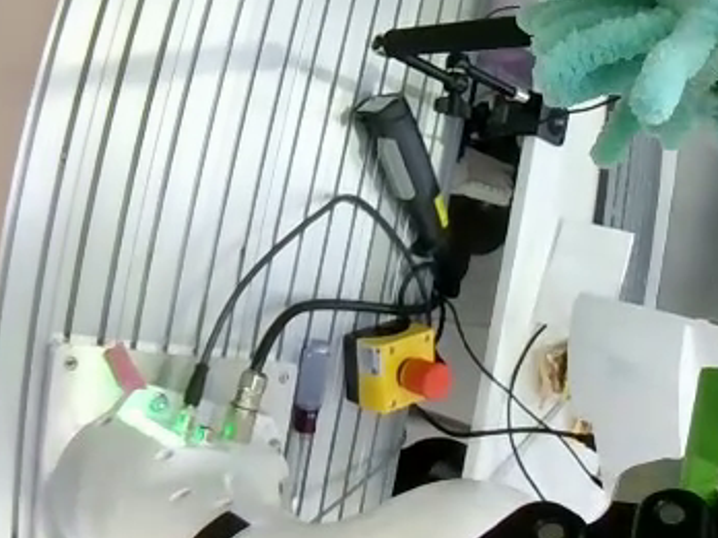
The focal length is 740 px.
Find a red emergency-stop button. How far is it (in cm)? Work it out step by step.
Pixel: (423, 376)
Opposite edges: (399, 379), (450, 379)
Size in pixels = 450 − 399 = 51 px
True size ≈ 4.9 cm
Distance = focal length × true size ÷ size in pixels = 740 × 4.9 ÷ 51 = 71.1 cm
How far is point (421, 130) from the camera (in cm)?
73.0
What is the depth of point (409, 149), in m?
0.68
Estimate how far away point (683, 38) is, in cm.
12.4
